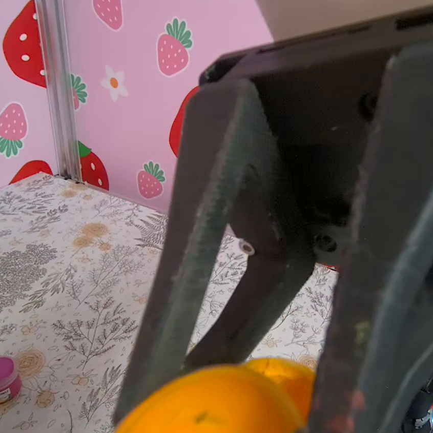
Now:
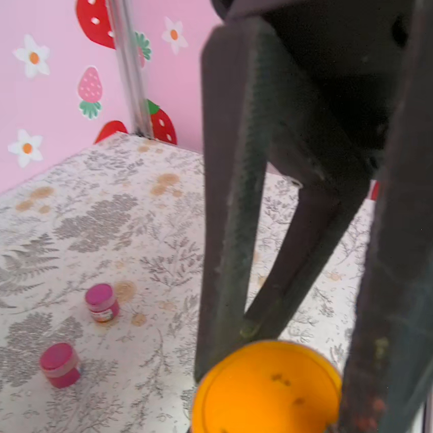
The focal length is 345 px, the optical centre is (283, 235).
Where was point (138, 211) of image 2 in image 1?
[56, 266]
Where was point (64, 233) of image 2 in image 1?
out of view
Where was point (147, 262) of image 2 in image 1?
[62, 326]
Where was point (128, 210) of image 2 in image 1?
[44, 263]
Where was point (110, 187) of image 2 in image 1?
[24, 236]
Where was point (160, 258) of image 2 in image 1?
[78, 321]
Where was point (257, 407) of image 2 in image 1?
moved
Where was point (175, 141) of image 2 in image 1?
[107, 186]
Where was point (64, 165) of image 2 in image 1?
out of view
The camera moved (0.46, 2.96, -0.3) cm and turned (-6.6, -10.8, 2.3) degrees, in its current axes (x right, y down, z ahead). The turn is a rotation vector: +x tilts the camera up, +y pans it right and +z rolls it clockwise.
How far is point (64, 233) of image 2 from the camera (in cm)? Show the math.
Same point in image 1: out of view, so can't triangulate
Depth ≈ 54.5 cm
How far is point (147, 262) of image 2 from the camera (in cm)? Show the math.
Same point in image 1: (62, 326)
Lens distortion: small, but non-square pixels can throw off triangulation
Depth ≈ 50.9 cm
